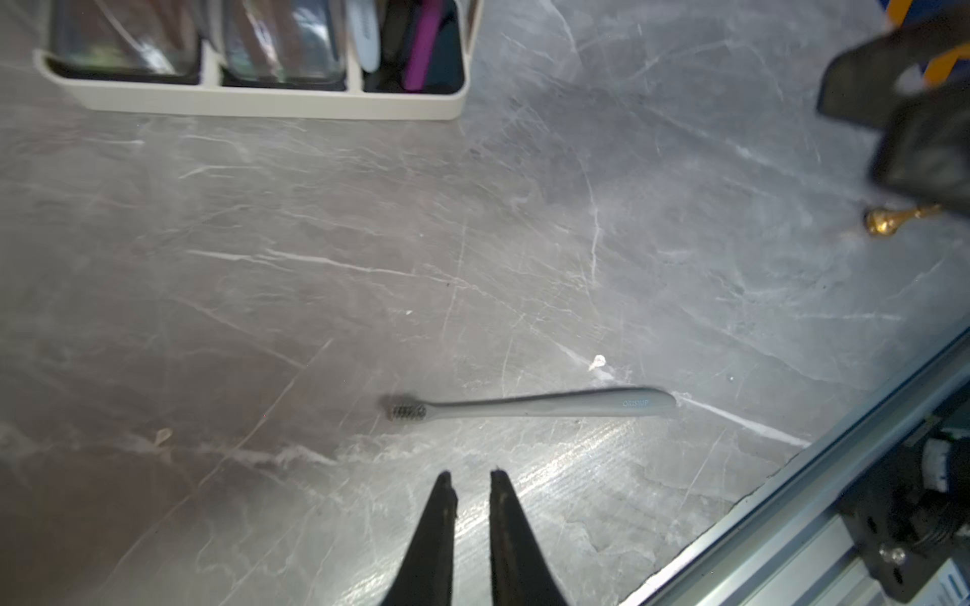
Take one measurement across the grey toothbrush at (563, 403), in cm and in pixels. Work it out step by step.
Physical span ≈ 18.9 cm
Edges: (390, 407), (675, 401)
Span in pixels = √((675 − 390)² + (407 − 401)²) = 285 px
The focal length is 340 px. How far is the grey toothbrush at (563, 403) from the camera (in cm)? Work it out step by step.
Distance = focal length × physical span / span in pixels = 340 × 18.9 / 285 = 22.5 cm
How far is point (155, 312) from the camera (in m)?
0.18
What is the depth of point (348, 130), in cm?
21.9
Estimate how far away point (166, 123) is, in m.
0.20
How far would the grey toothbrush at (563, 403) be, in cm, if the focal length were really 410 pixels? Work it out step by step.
Distance = focal length × physical span / span in pixels = 410 × 18.9 / 285 = 27.2 cm
